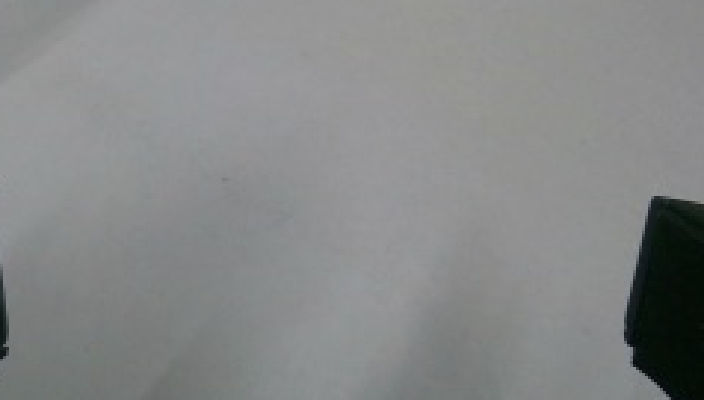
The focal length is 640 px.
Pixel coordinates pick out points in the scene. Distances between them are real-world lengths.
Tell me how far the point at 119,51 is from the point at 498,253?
0.115 m

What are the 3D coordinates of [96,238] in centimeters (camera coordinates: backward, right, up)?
(-13.9, -5.8, -0.9)

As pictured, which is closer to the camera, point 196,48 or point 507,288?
point 507,288

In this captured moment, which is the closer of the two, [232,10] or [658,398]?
[658,398]

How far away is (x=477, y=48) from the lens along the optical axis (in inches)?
7.91

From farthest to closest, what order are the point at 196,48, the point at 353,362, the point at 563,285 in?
the point at 196,48 > the point at 563,285 > the point at 353,362

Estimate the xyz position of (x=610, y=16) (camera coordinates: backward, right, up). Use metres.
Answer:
(-0.223, 0.084, 0.061)

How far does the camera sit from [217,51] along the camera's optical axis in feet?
0.592

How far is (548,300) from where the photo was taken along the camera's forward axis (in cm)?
15.3

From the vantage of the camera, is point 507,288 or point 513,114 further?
point 513,114

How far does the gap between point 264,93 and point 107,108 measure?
43mm

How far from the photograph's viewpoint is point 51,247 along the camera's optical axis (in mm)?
136

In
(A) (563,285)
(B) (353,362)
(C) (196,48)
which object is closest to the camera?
(B) (353,362)

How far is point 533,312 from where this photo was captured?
15.1 centimetres

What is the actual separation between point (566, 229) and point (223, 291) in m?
0.085

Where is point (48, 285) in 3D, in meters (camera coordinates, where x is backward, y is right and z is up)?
(-0.131, -0.065, -0.019)

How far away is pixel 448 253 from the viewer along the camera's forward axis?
15.6 cm

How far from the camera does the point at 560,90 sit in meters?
0.196

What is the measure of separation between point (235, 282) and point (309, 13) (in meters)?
0.096

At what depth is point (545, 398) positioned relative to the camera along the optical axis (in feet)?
0.457

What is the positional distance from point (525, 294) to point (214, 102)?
0.091m

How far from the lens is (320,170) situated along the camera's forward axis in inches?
6.41
